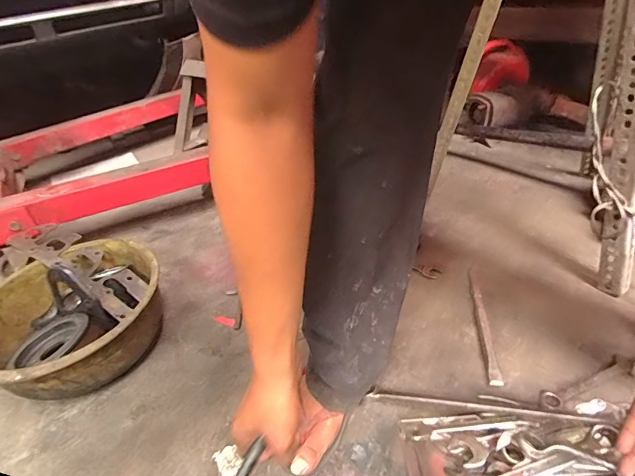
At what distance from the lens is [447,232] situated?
0.917 metres

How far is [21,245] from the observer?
842 millimetres

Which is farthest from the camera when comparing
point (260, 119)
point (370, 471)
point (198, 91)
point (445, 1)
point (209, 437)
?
point (198, 91)

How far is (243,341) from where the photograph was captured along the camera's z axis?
722 millimetres

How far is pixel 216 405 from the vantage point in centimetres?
62.7

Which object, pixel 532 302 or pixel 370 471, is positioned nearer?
pixel 370 471

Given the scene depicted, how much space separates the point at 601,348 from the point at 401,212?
0.437 meters

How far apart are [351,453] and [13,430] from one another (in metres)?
0.525

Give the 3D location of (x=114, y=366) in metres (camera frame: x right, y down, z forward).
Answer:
(-0.318, 0.202, 0.631)

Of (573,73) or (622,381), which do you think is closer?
(622,381)

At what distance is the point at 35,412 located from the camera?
64.7cm

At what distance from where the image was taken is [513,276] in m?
0.779

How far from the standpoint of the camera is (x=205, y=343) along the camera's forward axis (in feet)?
2.386

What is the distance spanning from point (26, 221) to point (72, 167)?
0.726 m

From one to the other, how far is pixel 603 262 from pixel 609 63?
1.462ft

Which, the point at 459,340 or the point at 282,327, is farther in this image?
the point at 459,340

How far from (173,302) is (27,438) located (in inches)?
12.07

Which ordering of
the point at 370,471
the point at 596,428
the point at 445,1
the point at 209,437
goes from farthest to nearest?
the point at 209,437, the point at 370,471, the point at 596,428, the point at 445,1

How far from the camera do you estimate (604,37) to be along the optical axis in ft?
2.695

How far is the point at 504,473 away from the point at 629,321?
0.406 metres

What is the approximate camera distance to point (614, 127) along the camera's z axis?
24.83 inches

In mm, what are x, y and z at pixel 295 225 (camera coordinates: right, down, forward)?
(-18, -11, 331)

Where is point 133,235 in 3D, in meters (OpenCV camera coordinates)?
(-0.481, -0.007, 1.052)
